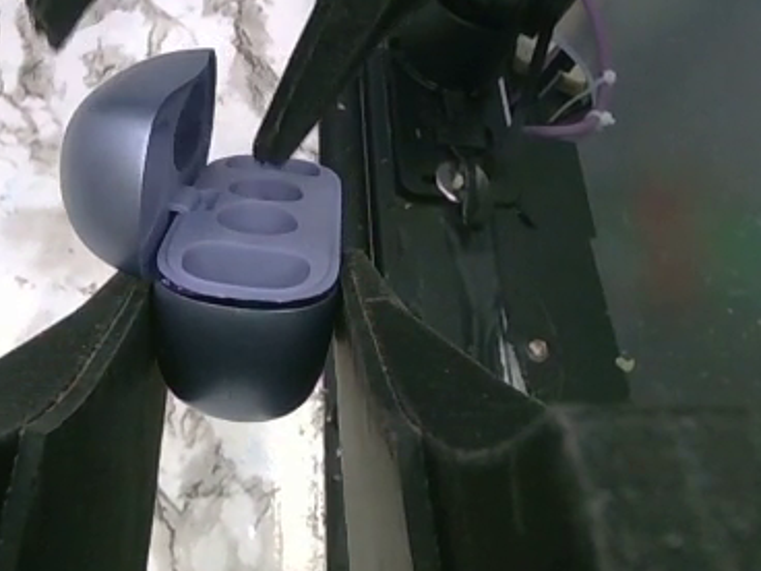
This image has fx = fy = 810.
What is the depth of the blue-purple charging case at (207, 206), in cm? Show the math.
Real size ≈ 5.5 cm
Endpoints: (127, 70), (314, 385)
Size in the image = √((314 − 127)² + (385 − 70)²) = 366 px
Depth = focal length × real size ÷ size in the image = 810 × 5.5 ÷ 366 = 12.2 cm
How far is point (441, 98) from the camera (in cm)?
47.2
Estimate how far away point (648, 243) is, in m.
0.454
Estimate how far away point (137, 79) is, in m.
0.125
